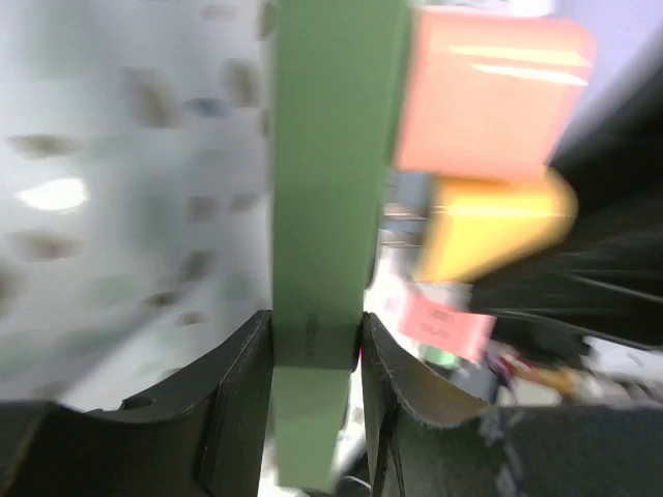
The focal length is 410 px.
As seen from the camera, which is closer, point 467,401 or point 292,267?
point 467,401

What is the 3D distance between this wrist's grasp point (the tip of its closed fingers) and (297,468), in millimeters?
81

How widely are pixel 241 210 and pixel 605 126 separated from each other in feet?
0.474

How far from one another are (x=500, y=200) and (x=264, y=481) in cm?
21.1

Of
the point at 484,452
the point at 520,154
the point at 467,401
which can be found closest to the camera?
the point at 484,452

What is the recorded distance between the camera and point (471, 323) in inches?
13.27

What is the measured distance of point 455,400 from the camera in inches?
2.78

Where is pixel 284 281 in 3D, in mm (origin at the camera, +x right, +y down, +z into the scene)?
(-16, 8, 117)

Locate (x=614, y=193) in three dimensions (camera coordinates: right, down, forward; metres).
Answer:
(0.093, -0.020, 0.134)

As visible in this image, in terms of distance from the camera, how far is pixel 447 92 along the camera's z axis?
0.334 ft

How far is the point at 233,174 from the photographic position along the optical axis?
16.3 centimetres

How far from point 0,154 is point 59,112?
0.018 meters

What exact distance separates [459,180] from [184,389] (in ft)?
0.312

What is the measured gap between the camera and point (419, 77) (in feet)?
0.326

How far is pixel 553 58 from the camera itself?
98 millimetres

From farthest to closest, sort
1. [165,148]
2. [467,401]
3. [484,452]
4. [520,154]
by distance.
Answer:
[165,148] → [520,154] → [467,401] → [484,452]

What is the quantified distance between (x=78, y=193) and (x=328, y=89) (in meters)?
0.082

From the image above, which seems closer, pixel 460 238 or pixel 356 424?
pixel 460 238

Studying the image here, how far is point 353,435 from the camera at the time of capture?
1.081ft

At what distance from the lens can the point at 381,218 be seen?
11.5 centimetres

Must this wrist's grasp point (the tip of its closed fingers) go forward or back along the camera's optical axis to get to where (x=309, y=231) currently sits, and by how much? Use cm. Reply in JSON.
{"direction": "back", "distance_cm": 4.1}

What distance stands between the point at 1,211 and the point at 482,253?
0.461 ft

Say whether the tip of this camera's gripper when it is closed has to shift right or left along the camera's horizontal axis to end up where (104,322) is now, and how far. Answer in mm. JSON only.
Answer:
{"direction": "left", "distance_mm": 70}

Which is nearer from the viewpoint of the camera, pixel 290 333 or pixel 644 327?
pixel 290 333

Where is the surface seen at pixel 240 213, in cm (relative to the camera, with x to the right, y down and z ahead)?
(-4.1, -1.6, 17.1)

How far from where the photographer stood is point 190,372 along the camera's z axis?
0.089 metres

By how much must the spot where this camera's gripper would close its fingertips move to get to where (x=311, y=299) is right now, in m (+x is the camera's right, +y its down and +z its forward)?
(0.000, -0.010, -0.027)
